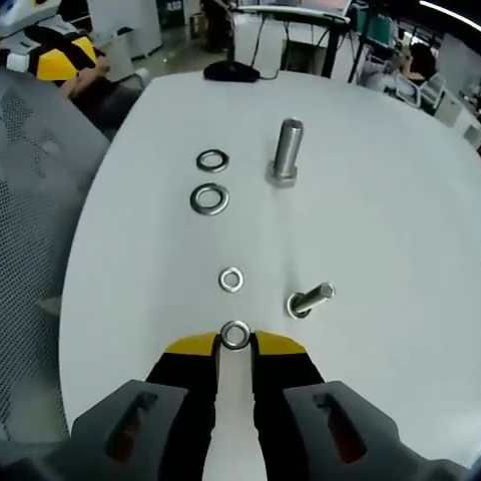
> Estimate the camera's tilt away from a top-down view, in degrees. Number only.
26
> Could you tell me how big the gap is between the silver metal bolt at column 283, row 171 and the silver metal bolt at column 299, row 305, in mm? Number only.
105
